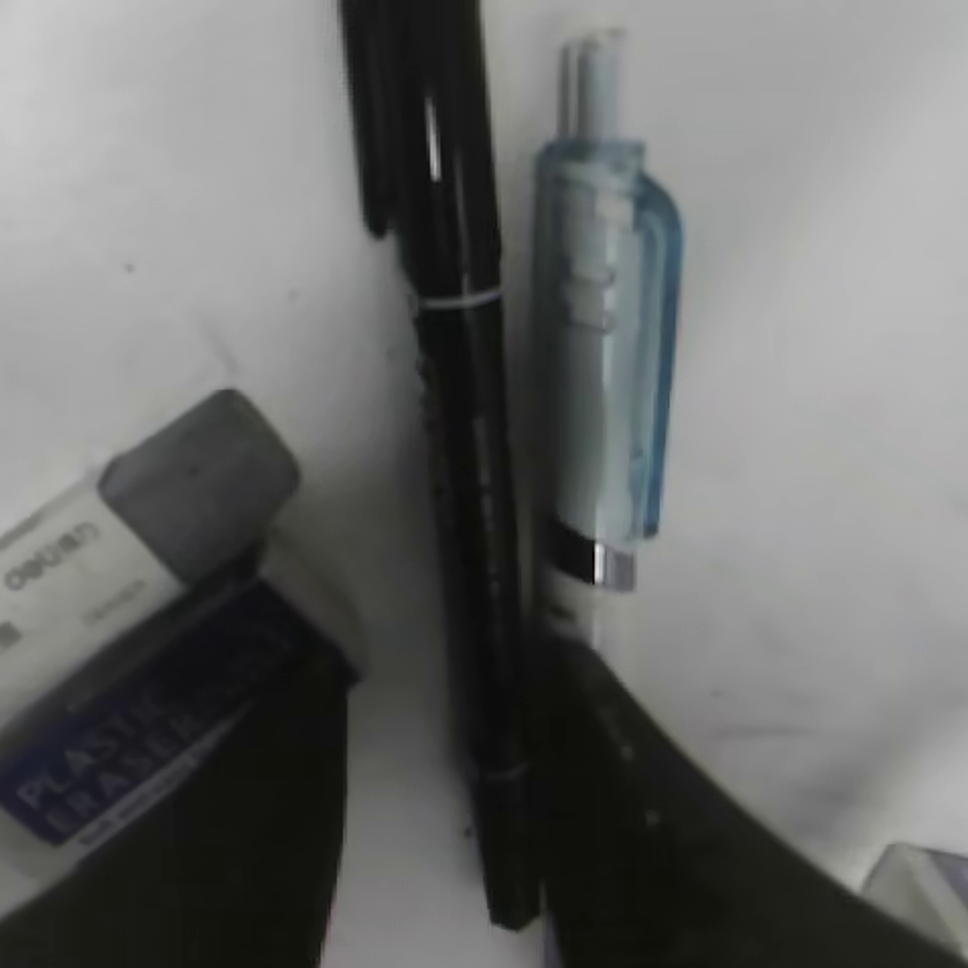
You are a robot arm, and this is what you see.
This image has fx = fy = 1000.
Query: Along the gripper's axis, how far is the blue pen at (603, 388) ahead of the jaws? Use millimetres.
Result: Close to 9 mm.
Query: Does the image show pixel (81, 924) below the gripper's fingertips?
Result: Yes.
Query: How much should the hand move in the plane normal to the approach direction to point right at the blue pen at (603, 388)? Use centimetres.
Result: Move the gripper 1.8 cm to the right and 4.2 cm up.
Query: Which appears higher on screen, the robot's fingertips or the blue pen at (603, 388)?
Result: The blue pen at (603, 388) is higher in the photo.
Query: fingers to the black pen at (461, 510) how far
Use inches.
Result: About 1.2 in.
